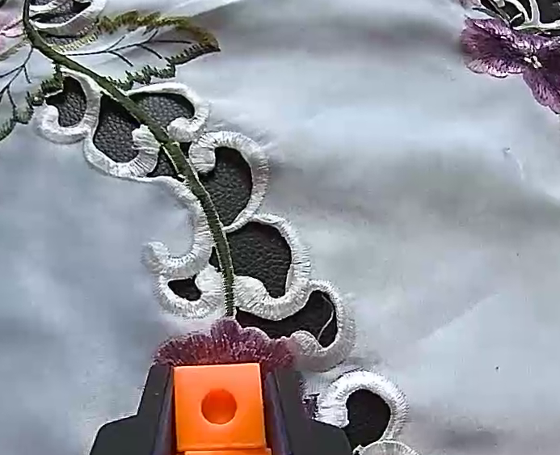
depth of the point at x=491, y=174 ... 15.8 cm
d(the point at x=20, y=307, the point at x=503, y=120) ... 17.4 cm
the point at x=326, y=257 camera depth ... 14.0 cm
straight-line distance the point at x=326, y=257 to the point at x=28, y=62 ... 12.9 cm
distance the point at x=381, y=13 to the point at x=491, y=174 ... 7.9 cm
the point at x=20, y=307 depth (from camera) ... 12.5 cm
